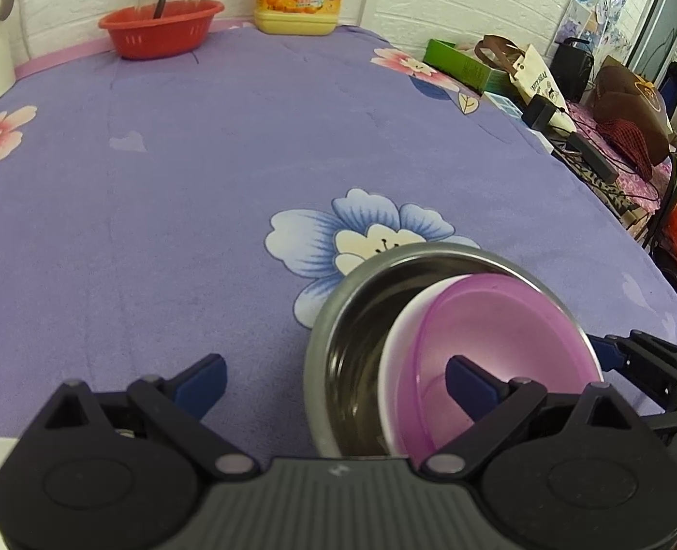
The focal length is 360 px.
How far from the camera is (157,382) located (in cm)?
9.3

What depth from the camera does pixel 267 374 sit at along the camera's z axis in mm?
159

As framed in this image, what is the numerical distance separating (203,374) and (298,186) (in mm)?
163

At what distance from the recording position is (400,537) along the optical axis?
0.043 m

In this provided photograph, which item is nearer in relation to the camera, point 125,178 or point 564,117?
point 125,178

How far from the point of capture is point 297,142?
11.05 inches

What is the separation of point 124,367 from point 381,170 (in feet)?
0.744

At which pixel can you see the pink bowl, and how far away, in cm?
(500, 332), 15.4 cm

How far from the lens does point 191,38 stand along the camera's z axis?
375 mm

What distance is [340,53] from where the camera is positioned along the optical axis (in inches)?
17.62

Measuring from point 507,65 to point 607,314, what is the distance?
71.6cm

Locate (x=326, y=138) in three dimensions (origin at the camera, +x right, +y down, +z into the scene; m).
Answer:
(-0.010, -0.116, 0.292)

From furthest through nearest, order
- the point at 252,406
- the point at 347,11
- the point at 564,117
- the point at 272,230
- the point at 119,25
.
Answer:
the point at 564,117, the point at 347,11, the point at 119,25, the point at 272,230, the point at 252,406

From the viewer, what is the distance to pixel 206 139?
0.264 m

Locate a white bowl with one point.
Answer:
[394,347]

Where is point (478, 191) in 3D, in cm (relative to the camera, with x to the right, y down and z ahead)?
(12.0, -7.1, 28.7)

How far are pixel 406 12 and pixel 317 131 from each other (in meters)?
0.629

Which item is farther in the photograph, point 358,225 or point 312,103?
point 312,103

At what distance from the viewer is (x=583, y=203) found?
12.94 inches
